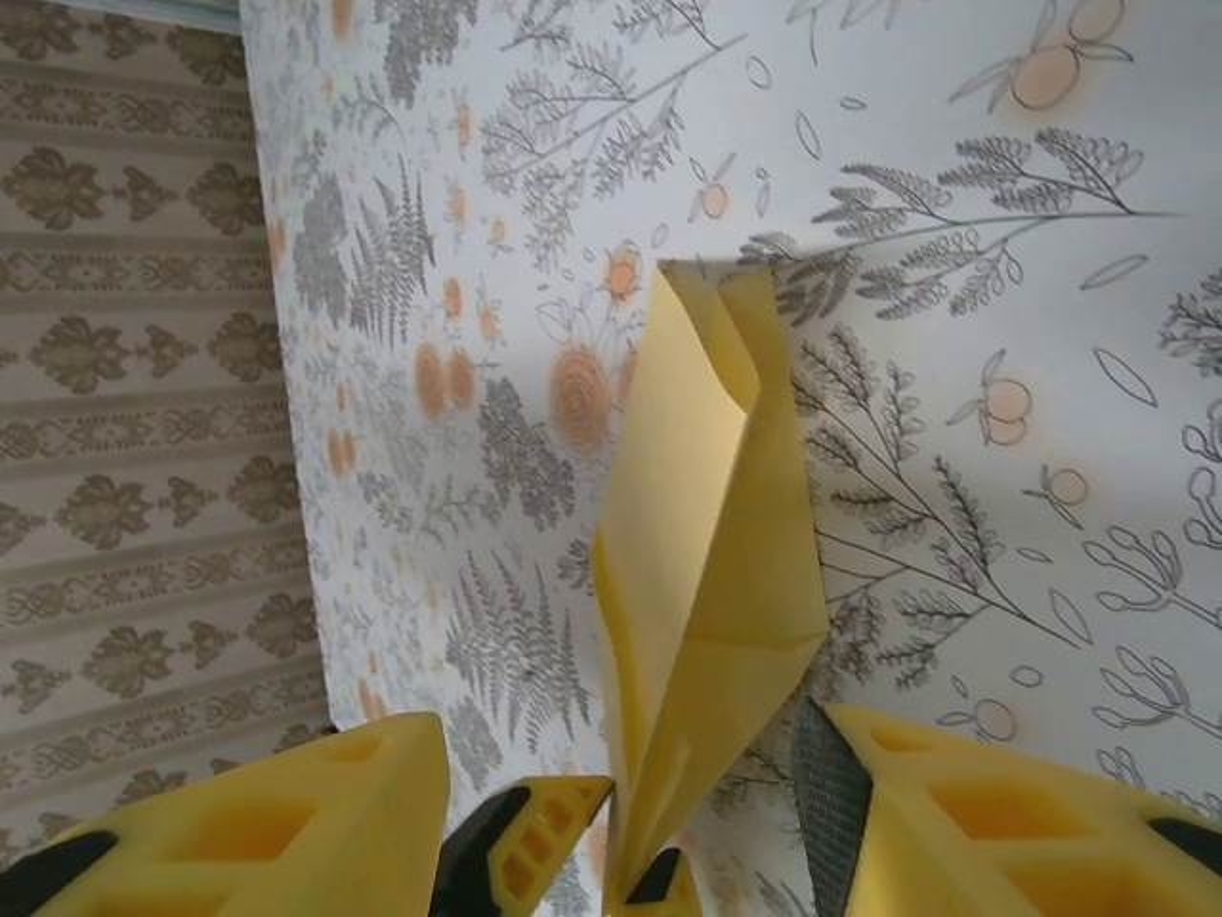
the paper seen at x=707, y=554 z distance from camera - 19 cm
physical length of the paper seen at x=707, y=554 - 14 cm
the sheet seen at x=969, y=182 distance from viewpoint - 15 cm
